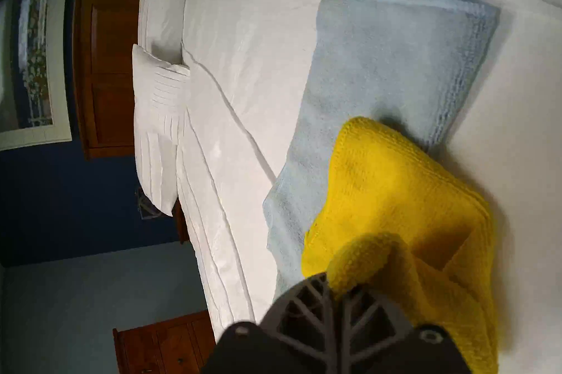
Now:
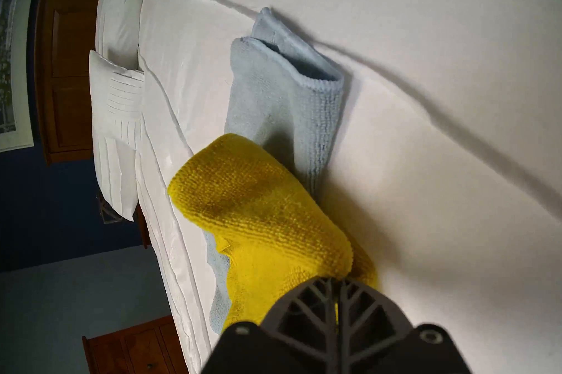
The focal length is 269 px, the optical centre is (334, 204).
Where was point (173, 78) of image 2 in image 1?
[227, 64]
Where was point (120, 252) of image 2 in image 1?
[156, 248]
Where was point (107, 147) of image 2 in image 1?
[149, 142]
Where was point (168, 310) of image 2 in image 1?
[204, 305]
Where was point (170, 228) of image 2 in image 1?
[215, 219]
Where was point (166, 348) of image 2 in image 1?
[198, 343]
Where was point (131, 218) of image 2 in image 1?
[170, 213]
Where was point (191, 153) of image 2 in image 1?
[249, 136]
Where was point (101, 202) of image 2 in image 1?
[140, 197]
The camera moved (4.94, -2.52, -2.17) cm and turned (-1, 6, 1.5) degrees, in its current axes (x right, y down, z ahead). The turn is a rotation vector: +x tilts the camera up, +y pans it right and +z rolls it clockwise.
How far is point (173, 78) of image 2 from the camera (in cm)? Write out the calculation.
Same point in image 1: (227, 64)
Lens distortion: too large to triangulate
Depth ≈ 46.6 cm
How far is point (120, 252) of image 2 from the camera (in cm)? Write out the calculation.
Same point in image 1: (156, 248)
Lens distortion: too large to triangulate
Depth ≈ 230.8 cm
